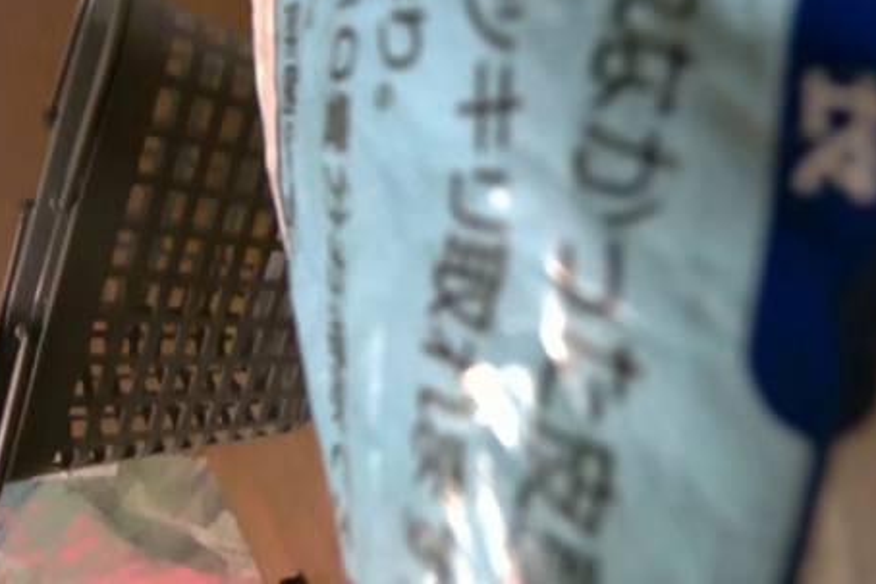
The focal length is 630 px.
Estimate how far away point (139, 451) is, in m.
0.519
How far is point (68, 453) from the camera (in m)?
0.476
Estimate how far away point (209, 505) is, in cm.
95.6
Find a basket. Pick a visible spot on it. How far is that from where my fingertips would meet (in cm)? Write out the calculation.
Where the fingertips would meet: at (523, 464), depth ≈ 9.5 cm
Basket: at (126, 238), depth ≈ 44.2 cm
Forward = object depth - fingertip depth = 44.2 - 9.5 = 34.7 cm
Right of the fingertips ≈ -28.3 cm
Down from the fingertips ≈ -3.2 cm
Total distance = √(forward² + right² + down²) = √(34.7² + (-28.3)² + (-3.2)²) = 44.9 cm
